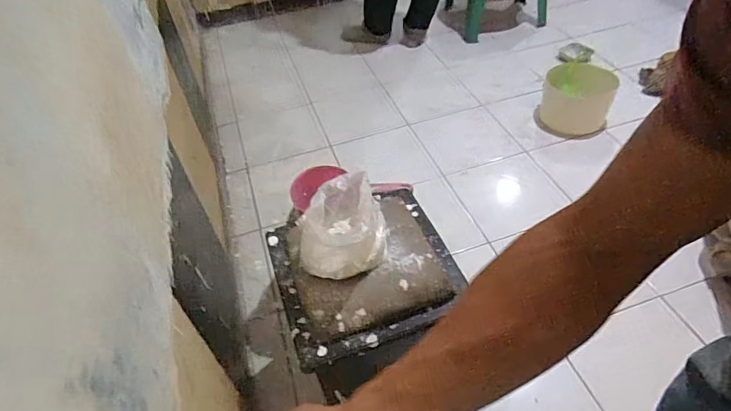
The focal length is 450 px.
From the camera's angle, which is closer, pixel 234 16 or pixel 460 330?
pixel 460 330

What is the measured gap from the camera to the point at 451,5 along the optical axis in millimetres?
2223

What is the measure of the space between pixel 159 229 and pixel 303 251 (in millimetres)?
214

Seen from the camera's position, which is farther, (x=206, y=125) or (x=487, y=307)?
(x=206, y=125)

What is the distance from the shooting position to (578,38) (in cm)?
215.9

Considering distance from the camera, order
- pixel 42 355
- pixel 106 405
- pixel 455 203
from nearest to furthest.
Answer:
pixel 42 355, pixel 106 405, pixel 455 203

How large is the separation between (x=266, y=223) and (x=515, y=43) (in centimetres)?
139.4

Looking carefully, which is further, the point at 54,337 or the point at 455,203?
the point at 455,203

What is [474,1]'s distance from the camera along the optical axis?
217.7 centimetres

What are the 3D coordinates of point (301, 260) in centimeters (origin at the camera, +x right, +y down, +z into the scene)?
(-10.4, 9.0, 74.1)

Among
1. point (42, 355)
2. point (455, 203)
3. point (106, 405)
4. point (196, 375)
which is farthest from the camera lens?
point (455, 203)

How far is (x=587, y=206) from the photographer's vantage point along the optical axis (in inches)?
13.38

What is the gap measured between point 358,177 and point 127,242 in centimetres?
37.3

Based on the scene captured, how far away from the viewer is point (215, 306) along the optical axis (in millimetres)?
1084

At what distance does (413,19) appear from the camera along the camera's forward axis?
7.072ft

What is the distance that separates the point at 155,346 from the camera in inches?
19.90

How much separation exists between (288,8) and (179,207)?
5.795 feet

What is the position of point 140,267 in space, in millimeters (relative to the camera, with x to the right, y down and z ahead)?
(-261, 72, 526)

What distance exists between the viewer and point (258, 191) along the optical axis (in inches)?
54.36

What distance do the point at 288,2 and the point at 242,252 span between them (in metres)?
1.629

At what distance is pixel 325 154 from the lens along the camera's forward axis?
1531 mm

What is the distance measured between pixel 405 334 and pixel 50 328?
474mm

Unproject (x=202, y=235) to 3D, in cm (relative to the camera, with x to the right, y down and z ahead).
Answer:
(-38.8, 7.1, 107.7)
